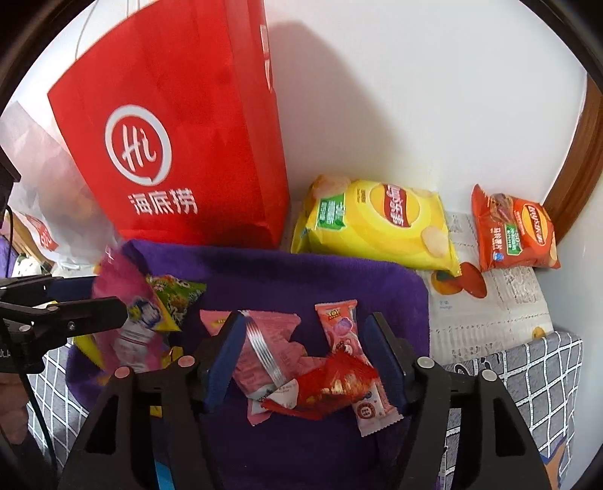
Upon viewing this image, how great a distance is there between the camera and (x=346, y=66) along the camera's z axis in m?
0.178

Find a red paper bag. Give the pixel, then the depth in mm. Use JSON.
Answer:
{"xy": [176, 131], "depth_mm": 136}

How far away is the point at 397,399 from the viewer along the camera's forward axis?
67 millimetres

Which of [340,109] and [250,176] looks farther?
[340,109]

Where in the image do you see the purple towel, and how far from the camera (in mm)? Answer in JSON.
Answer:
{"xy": [302, 278], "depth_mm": 220}

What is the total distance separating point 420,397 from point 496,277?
0.887 feet

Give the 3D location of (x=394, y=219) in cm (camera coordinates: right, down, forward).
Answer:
(9.2, -3.9, 23.0)

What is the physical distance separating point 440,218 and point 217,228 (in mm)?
246

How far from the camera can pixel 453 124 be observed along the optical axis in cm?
20.6

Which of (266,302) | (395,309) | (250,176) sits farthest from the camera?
(266,302)

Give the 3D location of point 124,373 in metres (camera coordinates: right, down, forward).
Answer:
(-0.068, 0.043, 0.058)

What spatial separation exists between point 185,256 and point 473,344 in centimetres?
31.6

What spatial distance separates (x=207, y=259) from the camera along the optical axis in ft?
0.749

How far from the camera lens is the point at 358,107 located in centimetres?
21.5

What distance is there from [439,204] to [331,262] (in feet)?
0.552

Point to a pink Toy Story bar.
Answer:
(350, 349)

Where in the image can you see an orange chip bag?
(516,233)

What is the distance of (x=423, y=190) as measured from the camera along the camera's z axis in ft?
0.867

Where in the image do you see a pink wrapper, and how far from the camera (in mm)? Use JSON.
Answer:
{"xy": [264, 343], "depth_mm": 146}

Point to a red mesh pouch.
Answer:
[335, 384]

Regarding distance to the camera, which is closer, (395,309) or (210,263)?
(395,309)

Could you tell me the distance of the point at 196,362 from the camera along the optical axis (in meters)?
0.072

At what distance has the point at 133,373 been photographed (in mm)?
61
